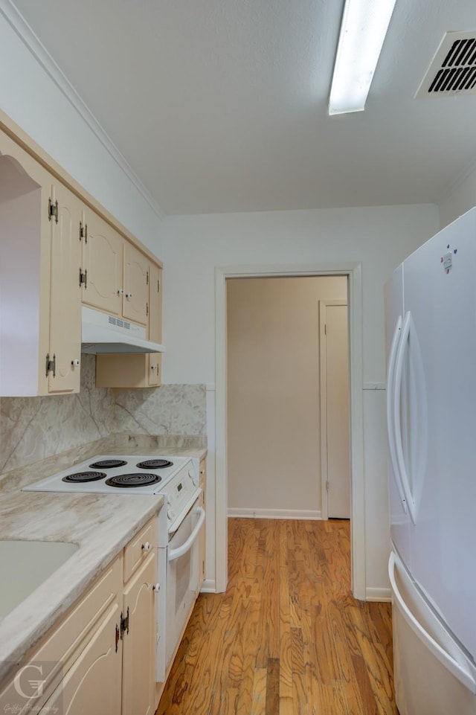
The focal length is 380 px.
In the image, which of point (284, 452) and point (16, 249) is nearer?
point (16, 249)

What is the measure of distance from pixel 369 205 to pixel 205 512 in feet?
7.40

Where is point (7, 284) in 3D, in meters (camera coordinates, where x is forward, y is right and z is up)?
(1.28, -0.78, 0.25)

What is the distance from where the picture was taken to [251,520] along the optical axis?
3.62m

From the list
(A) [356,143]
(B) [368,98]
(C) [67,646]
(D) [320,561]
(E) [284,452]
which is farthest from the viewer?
(E) [284,452]

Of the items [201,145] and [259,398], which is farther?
[259,398]

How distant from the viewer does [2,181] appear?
1.25 m

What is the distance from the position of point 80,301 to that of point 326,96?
4.19 ft

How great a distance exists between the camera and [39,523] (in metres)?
1.22

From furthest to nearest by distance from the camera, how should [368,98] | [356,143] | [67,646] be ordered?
[356,143]
[368,98]
[67,646]

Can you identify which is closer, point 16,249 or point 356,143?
point 16,249

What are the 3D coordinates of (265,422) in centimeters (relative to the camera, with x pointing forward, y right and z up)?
(369, 27, -64)

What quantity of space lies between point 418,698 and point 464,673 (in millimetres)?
466

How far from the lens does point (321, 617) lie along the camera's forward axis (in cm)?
220

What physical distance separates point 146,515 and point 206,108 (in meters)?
1.63

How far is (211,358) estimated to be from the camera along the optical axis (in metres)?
2.54

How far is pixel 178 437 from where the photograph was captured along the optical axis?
253cm

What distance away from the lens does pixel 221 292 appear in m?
2.56

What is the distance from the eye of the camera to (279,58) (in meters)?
1.32

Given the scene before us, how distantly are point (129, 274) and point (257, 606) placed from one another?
2109mm

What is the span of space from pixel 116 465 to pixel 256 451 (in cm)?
188

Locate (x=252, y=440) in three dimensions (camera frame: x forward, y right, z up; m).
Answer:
(3.69, 0.14, -0.81)

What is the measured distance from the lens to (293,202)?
2.43 m
